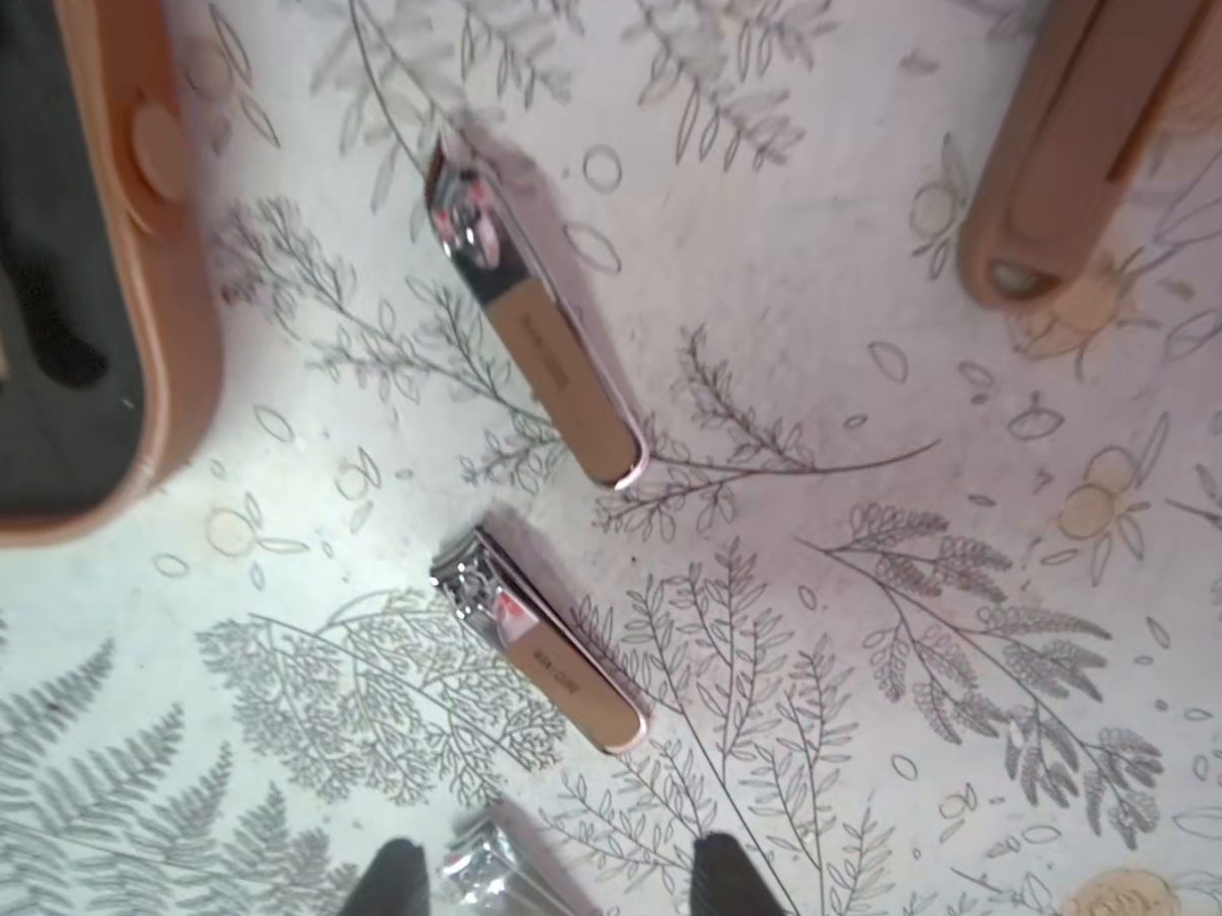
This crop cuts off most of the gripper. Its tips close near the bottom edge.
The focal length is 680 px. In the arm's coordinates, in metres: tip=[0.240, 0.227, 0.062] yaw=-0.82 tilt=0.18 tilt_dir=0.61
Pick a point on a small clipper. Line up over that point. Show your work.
Small clipper: at (501, 608)
Spot straight below the gripper: (553, 710)
Error right in the image: about -0.009 m
Error up in the image: about 0.022 m
Image right, in the arm's axes = (cos(yaw), sin(yaw)) = (cos(-0.82), sin(-0.82)) = (0.682, -0.731)
Image up, in the arm's axes = (-sin(yaw), cos(yaw)) = (0.731, 0.682)
Move = error right * image right + error up * image up = -0.009 * (0.682, -0.731) + 0.022 * (0.731, 0.682) = (0.010, 0.022) m
New position = tip + move = (0.240, 0.227) + (0.010, 0.022) = (0.250, 0.249) m
Length of the move = sqrt(0.010^2 + 0.022^2) = 0.024 m
Lined up before the move (within 0.02 m)? 0.024 >= 0.02, so no
